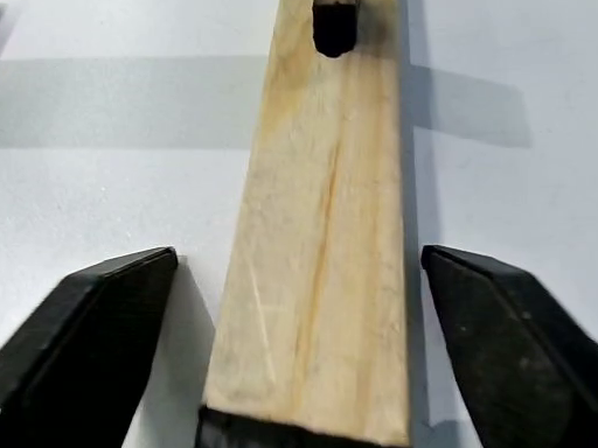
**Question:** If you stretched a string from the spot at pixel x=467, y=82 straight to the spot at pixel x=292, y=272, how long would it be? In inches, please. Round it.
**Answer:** 4 inches.

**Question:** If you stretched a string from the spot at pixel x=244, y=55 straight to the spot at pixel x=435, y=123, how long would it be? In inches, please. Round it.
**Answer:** 3 inches.

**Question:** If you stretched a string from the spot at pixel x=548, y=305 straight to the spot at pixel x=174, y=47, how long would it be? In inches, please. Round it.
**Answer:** 6 inches.

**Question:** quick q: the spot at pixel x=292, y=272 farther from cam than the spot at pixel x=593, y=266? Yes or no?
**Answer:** No.

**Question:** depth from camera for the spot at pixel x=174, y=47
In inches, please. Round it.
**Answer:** 5 inches.

